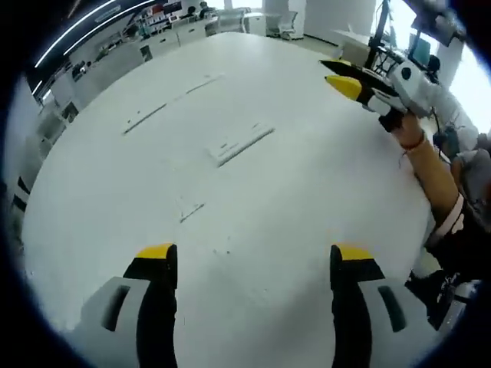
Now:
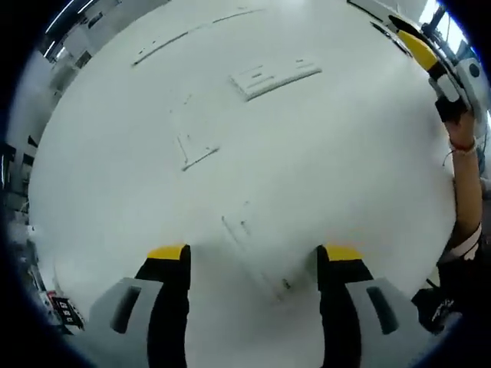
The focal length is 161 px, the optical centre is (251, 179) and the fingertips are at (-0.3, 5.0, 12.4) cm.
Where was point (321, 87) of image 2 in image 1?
[277, 143]
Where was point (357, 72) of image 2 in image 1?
[305, 121]
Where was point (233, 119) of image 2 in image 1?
[212, 182]
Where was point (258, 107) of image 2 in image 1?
[230, 170]
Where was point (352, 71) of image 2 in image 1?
[300, 121]
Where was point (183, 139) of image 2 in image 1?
[177, 198]
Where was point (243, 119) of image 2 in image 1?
[219, 182]
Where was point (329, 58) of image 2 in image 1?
[279, 116]
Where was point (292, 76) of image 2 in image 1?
[252, 140]
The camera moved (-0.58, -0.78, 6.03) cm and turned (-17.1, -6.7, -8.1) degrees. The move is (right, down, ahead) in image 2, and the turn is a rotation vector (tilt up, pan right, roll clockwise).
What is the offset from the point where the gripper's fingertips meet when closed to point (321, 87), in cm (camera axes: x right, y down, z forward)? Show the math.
Match in image 1: (277, 143)
Lens distortion: too large to triangulate
Depth ≈ 15.0 cm
Right of the camera ≈ 8.1 cm
Down from the camera ≈ -10.5 cm
From the fingertips = (right, down, depth) − fingertips = (8.1, -10.5, 15.0) − (-0.3, 5.0, 12.4) = (8.4, -15.5, 2.6) cm
Is that point where the fingertips would close? no
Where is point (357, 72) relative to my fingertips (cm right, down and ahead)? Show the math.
Match in image 1: (305, 121)
Lens distortion: too large to triangulate
Depth ≈ 15.4 cm
Right of the camera ≈ 15.2 cm
Down from the camera ≈ -15.4 cm
From the fingertips = (right, down, depth) − fingertips = (15.2, -15.4, 15.4) − (-0.3, 5.0, 12.4) = (15.5, -20.4, 3.0) cm
Is that point where the fingertips would close? no
